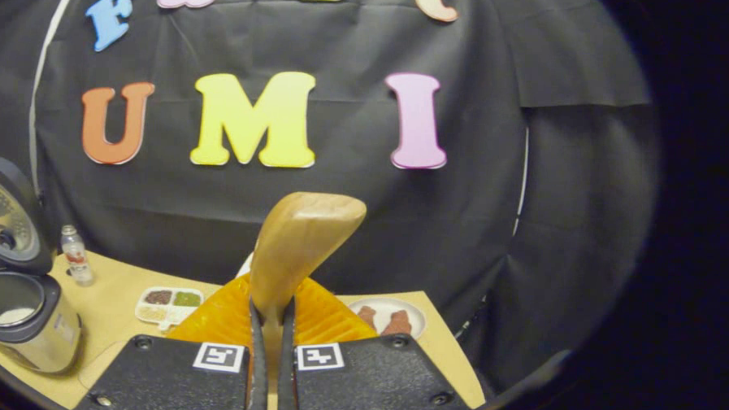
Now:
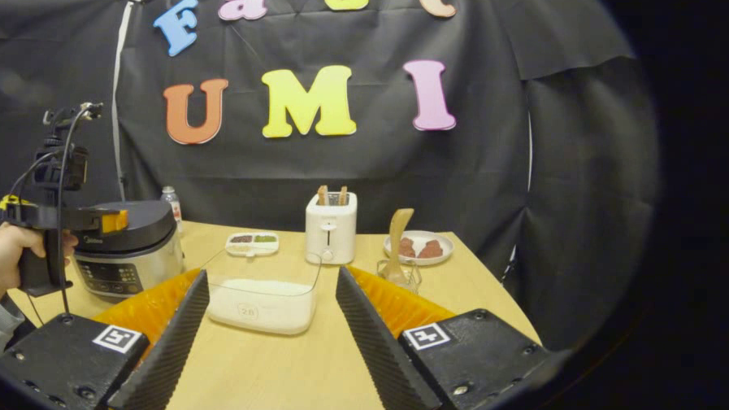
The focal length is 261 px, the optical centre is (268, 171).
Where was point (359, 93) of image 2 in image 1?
[323, 111]
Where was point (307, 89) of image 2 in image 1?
[253, 101]
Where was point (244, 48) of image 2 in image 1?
[180, 44]
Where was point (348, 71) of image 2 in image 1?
[310, 80]
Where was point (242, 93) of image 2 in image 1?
[170, 102]
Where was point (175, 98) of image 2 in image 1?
[94, 105]
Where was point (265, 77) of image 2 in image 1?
[200, 83]
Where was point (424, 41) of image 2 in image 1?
[415, 48]
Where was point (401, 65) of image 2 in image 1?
[383, 78]
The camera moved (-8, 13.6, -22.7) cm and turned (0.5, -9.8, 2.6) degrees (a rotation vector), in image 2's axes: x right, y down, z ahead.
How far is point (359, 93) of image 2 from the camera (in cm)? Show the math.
Match in image 1: (323, 111)
Lens distortion: too large to triangulate
Estimated depth ≈ 88.8 cm
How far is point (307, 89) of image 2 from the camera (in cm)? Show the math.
Match in image 1: (253, 101)
Lens distortion: too large to triangulate
Estimated depth ≈ 96.0 cm
